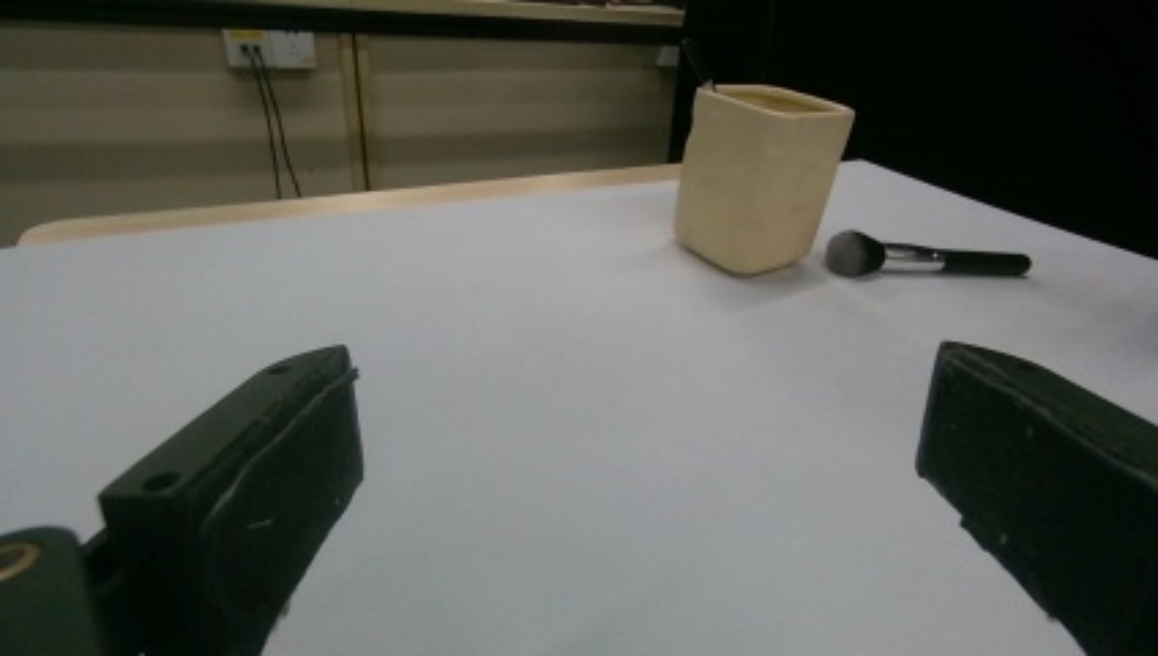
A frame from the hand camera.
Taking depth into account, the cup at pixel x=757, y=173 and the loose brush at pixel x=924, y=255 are 16.3 cm apart.
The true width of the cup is 9.7 cm.
